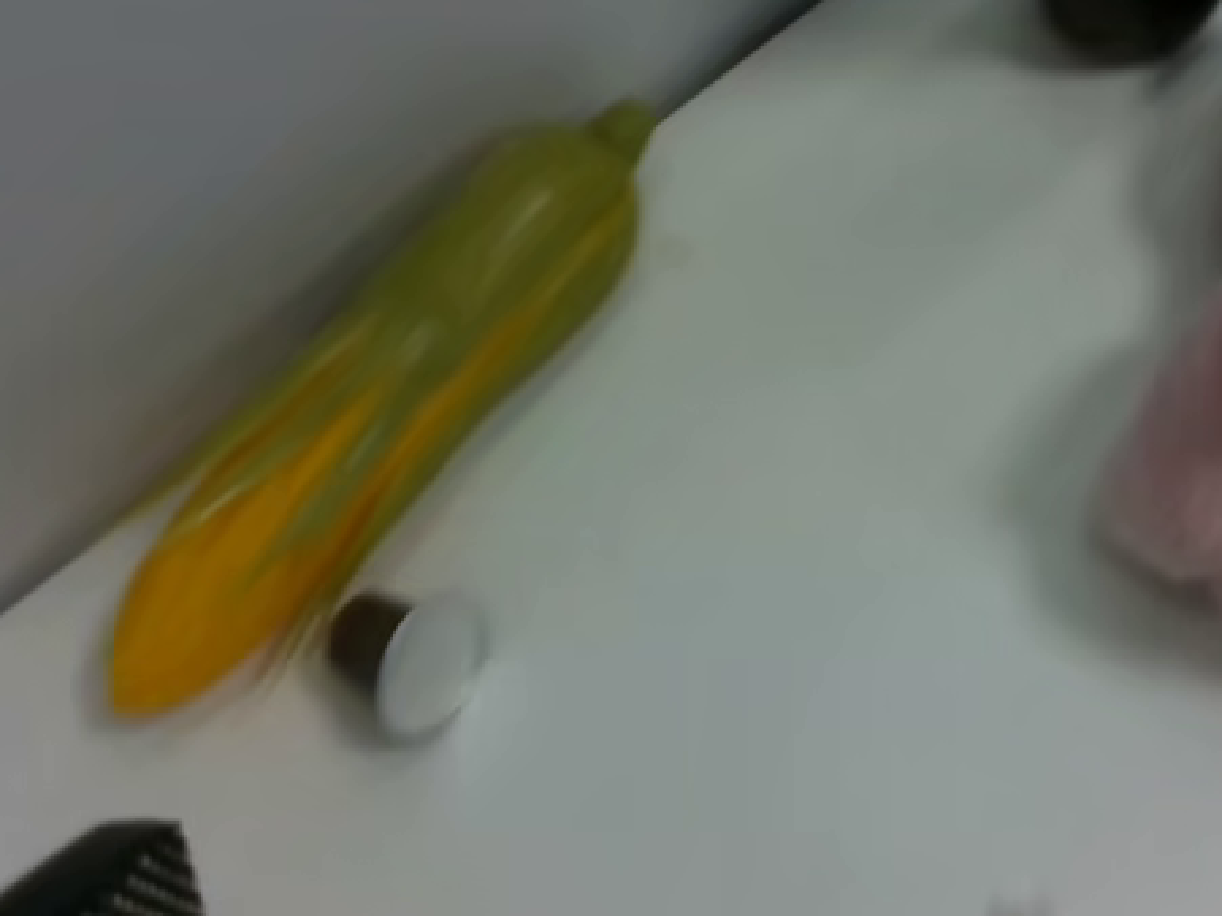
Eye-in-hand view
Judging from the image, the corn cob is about 22.9 cm long.
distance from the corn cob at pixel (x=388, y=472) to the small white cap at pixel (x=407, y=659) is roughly 4.9 cm
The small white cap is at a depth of 41.2 cm.
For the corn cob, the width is 4.6 cm.
